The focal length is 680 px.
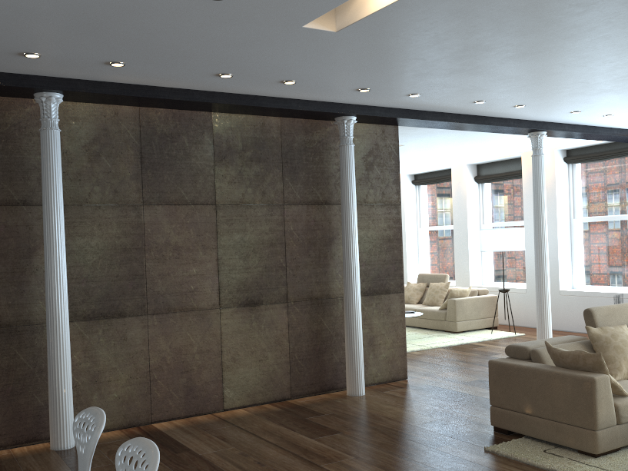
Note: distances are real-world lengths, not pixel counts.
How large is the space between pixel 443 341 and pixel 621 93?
15.7 ft

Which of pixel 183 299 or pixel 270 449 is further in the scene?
pixel 183 299

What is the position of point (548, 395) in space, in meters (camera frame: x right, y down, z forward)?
(1.74, 1.19, 5.07)

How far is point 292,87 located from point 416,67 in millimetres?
1145

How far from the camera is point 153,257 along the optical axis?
6247 millimetres

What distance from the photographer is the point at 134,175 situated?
6181 mm

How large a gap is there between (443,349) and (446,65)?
5.28 m

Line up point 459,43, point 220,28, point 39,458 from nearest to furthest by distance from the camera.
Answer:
point 220,28, point 459,43, point 39,458

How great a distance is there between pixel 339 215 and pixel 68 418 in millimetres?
3384

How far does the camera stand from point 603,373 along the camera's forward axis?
4.87m

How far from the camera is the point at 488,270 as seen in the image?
13033 millimetres

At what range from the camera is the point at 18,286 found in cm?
563

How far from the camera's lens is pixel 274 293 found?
6.90m

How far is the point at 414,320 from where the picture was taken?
12133 mm

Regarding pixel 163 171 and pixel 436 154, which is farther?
pixel 436 154

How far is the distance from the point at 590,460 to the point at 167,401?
363 cm

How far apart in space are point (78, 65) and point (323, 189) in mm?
2942

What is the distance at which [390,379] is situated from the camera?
7.65 meters

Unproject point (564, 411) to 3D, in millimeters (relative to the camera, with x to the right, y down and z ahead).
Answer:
(1822, 1280, 4948)

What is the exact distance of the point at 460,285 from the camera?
13.2m

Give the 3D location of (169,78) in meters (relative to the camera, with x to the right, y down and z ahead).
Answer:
(-1.19, -1.29, 5.63)

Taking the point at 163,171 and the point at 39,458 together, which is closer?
the point at 39,458

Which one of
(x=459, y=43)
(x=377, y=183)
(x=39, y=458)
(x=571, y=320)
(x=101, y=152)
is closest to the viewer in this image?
(x=459, y=43)
